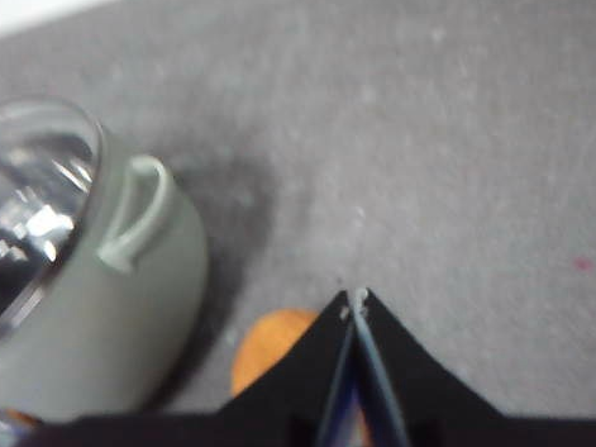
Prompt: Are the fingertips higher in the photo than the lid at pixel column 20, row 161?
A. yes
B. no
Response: B

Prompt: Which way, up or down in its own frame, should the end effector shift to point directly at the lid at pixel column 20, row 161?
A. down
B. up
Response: A

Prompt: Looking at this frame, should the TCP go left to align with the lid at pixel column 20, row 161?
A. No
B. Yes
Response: B

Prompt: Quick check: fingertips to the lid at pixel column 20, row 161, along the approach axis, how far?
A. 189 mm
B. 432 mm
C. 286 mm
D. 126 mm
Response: C

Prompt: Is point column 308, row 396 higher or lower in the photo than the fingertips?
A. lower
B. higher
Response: A

